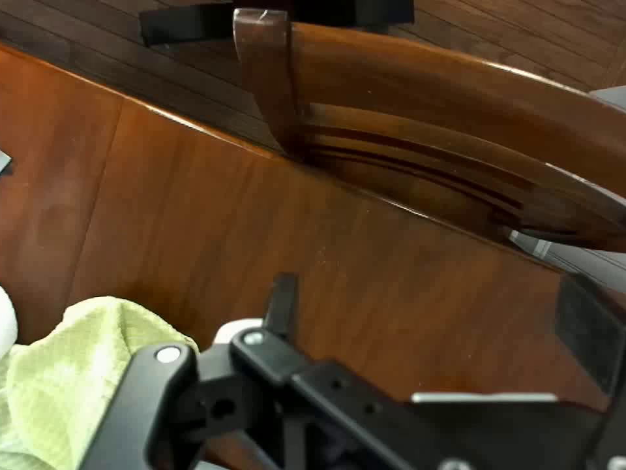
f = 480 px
1. What's the depth of the surface at 212,162 in this frame?
52.5 cm
2. does the camera sit more than 30 cm from the surface at 196,262
Answer yes or no.
yes
3. Quick one: depth of the surface at 141,273?
55.7 cm
4. Range to the surface at 186,40?
121.4 cm
5. Farther one, the surface at 141,387 or the surface at 503,282?
the surface at 503,282
6. Is the separation between the surface at 426,317 and the camera under 100 cm? Answer yes or no.
yes
7. Determine the distance from the surface at 196,262 to the surface at 426,317.
27.4 cm
